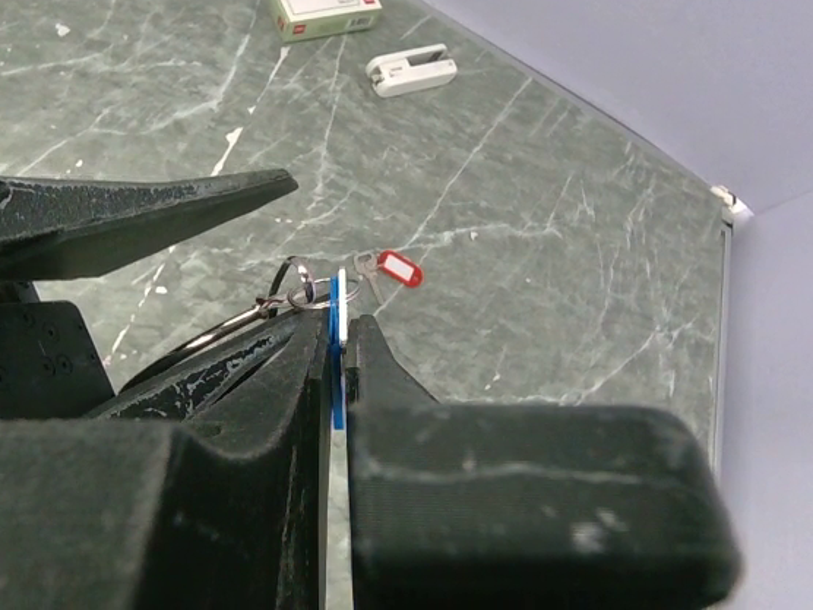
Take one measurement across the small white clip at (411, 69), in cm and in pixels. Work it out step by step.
Real span ≈ 4.5 cm
Edge pixels: (407, 50), (416, 91)
Span in the image = √((416 - 407)² + (91 - 50)²) = 42 px
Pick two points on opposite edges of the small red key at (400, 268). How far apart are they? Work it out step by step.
Real span ≈ 4.9 cm
Edge pixels: (378, 256), (422, 280)
Span in the image = √((422 - 378)² + (280 - 256)²) = 50 px
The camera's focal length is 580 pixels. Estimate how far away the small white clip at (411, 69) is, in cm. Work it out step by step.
Depth = focal length × real span / span in the image = 580 × 4.5 / 42 = 62.1 cm
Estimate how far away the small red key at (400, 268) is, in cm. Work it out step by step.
Depth = focal length × real span / span in the image = 580 × 4.9 / 50 = 56.8 cm
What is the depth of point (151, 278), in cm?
47.0
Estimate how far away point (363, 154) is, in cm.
58.9
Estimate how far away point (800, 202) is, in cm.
74.3
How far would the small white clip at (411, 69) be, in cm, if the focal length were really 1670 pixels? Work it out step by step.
Depth = focal length × real span / span in the image = 1670 × 4.5 / 42 = 178.9 cm
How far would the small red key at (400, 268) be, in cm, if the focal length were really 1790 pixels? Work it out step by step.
Depth = focal length × real span / span in the image = 1790 × 4.9 / 50 = 175.4 cm
